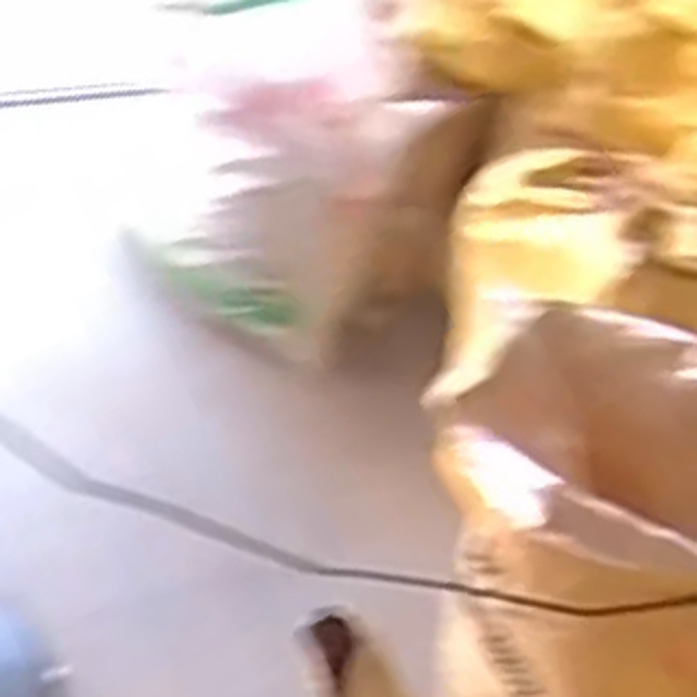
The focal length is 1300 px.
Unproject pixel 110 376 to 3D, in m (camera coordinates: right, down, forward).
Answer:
(-0.392, 0.047, 2.113)

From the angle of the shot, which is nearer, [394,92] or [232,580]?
[232,580]

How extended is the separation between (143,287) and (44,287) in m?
0.157

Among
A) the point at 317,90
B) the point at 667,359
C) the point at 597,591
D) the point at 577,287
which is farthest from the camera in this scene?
the point at 317,90

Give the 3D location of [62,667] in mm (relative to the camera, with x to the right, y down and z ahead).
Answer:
(-364, 406, 1623)

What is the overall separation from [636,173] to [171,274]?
0.794 m

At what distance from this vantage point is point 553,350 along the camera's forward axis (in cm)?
124.2

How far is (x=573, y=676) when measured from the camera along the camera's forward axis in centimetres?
110.7

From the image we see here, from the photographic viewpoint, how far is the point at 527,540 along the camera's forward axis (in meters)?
1.098

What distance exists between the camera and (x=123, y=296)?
2.091 m

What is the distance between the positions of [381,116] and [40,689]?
98.9 centimetres

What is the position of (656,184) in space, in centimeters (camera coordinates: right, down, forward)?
(37.2, -19.8, 159.5)

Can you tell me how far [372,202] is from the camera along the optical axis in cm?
204.7

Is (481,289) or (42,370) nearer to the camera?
(481,289)

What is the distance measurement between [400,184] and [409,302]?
192 mm

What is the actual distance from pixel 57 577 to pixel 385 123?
871mm

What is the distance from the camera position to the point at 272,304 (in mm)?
2098

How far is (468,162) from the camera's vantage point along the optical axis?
2041 millimetres

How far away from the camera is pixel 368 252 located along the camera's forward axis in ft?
6.794

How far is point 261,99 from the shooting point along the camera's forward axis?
2018 millimetres

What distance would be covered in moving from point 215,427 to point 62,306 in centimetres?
31.7

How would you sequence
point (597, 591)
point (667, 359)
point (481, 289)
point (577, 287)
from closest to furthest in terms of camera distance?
1. point (597, 591)
2. point (667, 359)
3. point (577, 287)
4. point (481, 289)

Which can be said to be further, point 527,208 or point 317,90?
point 317,90
